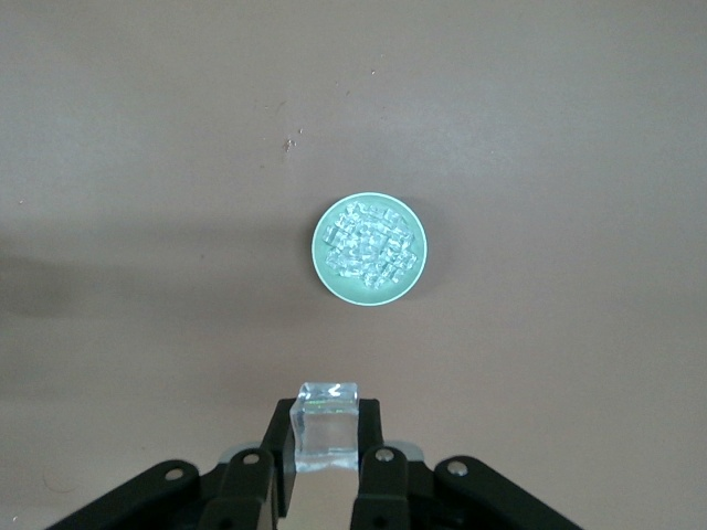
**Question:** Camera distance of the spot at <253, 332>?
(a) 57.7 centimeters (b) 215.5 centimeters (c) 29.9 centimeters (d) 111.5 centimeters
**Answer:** a

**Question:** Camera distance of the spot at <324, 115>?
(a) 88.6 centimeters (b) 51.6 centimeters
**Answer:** b

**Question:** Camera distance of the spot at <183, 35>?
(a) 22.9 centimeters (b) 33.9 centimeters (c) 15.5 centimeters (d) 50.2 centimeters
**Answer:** d

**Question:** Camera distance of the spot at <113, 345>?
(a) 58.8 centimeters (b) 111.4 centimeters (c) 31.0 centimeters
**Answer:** a

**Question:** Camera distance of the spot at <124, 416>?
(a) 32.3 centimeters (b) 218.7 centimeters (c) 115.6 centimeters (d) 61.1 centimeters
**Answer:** d

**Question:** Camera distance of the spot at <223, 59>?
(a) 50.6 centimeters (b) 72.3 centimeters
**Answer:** a

